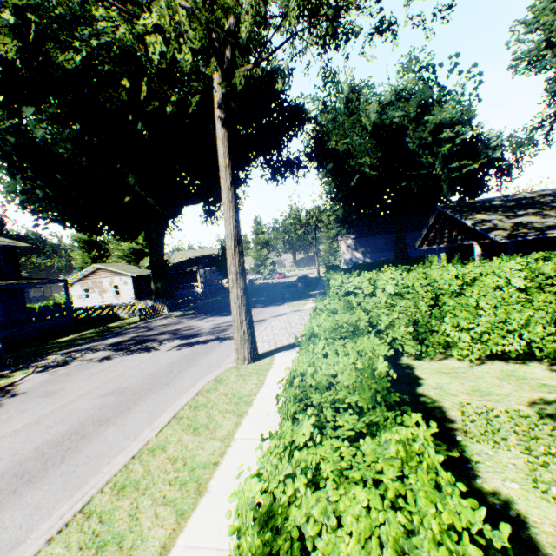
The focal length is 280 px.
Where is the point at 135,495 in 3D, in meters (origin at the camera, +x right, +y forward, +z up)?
(-2.38, 4.62, -3.62)

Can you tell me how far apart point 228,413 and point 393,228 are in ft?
139

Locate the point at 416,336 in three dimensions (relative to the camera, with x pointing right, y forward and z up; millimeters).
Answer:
(4463, 8953, -1889)

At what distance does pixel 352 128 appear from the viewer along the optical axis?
109ft

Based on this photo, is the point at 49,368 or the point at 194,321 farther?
the point at 194,321

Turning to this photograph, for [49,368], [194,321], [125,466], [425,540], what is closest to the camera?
[425,540]

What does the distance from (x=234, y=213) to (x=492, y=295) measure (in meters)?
8.59

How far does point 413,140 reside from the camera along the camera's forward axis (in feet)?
104

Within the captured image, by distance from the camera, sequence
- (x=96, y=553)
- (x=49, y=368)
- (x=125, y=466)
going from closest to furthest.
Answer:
1. (x=96, y=553)
2. (x=125, y=466)
3. (x=49, y=368)

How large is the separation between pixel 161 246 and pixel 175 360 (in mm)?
20828

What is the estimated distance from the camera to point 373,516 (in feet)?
5.58

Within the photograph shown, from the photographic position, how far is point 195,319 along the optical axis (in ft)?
73.6

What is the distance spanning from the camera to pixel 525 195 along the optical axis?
14.5 meters

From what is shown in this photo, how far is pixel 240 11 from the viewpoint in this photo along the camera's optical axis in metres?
8.38

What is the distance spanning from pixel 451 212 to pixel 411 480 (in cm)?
1550

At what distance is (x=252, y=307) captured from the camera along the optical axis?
25.1 m

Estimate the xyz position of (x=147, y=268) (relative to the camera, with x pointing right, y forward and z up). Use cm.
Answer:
(-2069, 4400, 144)

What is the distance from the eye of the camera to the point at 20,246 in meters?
25.1

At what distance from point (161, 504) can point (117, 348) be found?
1318 cm

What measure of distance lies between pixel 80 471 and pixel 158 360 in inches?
271

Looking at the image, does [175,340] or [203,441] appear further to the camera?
[175,340]

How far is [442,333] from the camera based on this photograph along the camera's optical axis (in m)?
8.72

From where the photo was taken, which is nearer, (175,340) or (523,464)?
(523,464)
